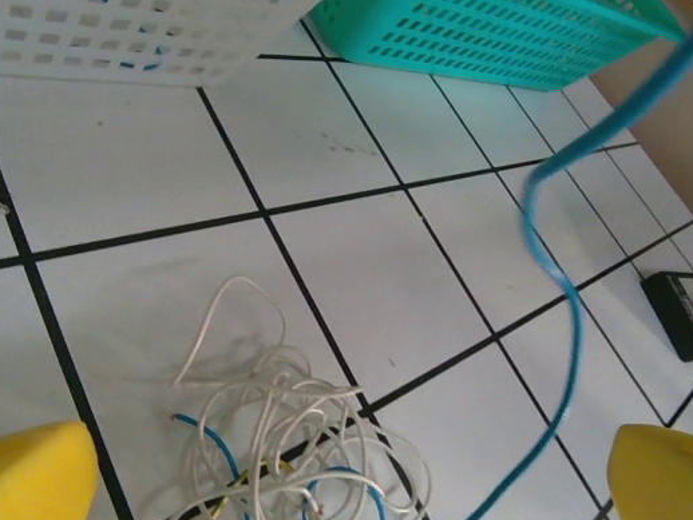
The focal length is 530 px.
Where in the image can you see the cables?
(277, 459)

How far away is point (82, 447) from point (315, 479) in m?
0.11

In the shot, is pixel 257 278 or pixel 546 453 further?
pixel 546 453

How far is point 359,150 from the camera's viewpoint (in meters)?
0.31

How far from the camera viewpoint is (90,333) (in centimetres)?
17.9

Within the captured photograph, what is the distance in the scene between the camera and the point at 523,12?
33.8 cm

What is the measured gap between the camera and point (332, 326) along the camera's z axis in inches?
9.21

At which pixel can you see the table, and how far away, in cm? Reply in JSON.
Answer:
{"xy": [118, 162], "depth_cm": 21.8}

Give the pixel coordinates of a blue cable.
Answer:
(574, 322)

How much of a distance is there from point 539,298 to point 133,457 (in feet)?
0.82

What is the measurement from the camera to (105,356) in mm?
178

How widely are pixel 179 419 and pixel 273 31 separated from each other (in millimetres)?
163

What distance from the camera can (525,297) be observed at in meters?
0.32

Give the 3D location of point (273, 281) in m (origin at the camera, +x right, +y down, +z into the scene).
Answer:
(-0.032, 0.009, 0.230)

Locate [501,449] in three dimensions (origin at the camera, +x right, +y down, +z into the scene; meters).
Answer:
(0.073, 0.090, 0.250)

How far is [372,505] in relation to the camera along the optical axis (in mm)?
202

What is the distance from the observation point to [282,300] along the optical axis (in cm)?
22.8

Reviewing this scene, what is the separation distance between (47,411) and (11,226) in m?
0.07

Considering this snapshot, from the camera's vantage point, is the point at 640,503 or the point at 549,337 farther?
the point at 549,337

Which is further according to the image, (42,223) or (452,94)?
(452,94)
